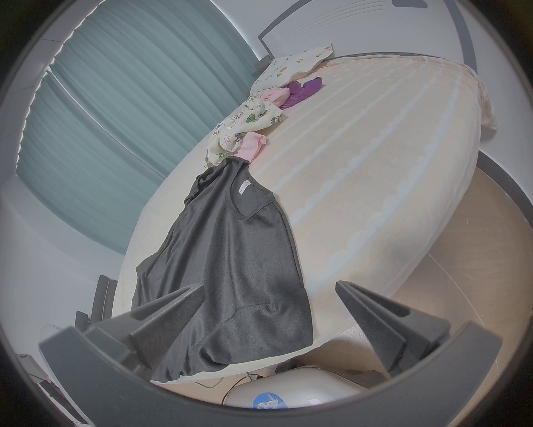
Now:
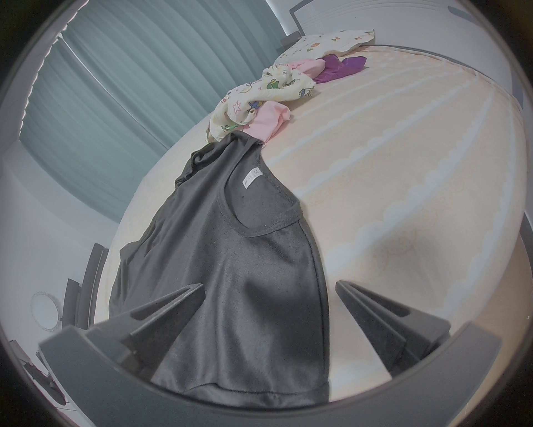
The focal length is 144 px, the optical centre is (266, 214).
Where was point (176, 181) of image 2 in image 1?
[186, 200]
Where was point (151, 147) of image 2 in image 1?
[148, 177]
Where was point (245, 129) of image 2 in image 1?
[235, 154]
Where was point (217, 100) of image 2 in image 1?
[205, 130]
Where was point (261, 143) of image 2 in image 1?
[248, 162]
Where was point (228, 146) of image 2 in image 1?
[225, 167]
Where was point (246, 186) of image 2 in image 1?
[241, 193]
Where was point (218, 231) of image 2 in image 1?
[226, 223]
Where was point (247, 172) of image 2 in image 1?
[241, 184]
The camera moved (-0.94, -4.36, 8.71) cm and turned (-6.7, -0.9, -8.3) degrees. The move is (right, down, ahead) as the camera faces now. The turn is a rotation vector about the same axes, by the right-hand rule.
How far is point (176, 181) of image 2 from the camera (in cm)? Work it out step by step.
Match in image 1: (186, 200)
Lens distortion: too large to triangulate
Depth by eye: about 31.3 cm
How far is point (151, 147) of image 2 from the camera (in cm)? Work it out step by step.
Match in image 1: (148, 177)
Lens distortion: too large to triangulate
Depth by eye: about 124.4 cm
